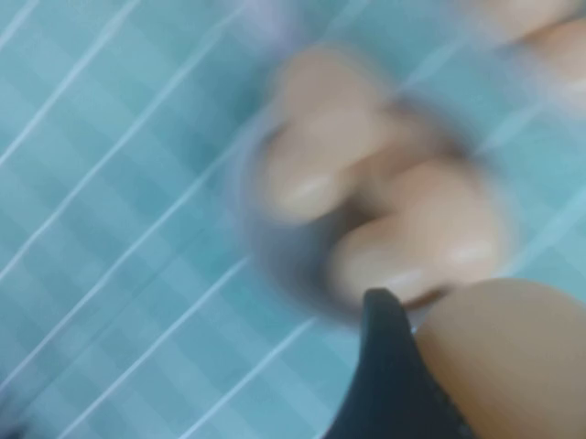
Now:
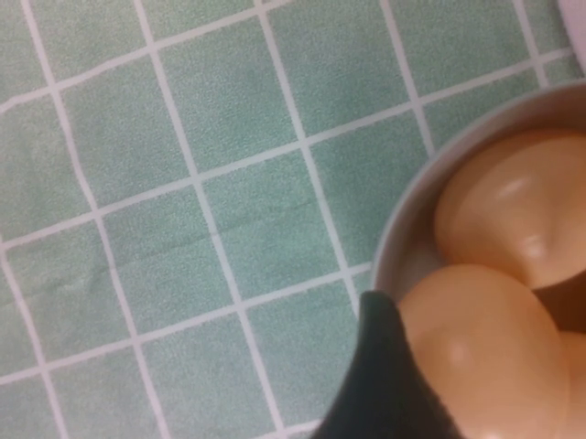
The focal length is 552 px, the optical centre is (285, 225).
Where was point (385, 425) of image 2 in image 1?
on the gripper
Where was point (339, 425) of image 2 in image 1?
on the gripper
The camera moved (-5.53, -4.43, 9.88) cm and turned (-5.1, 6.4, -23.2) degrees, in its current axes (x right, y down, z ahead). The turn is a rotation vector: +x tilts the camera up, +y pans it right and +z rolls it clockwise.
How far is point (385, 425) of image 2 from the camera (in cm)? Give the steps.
Same point in image 1: it moves with the camera, so can't triangulate
Estimated depth ≈ 6.5 cm
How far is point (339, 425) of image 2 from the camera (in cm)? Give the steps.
Same point in image 1: it moves with the camera, so can't triangulate
Estimated depth ≈ 6.5 cm
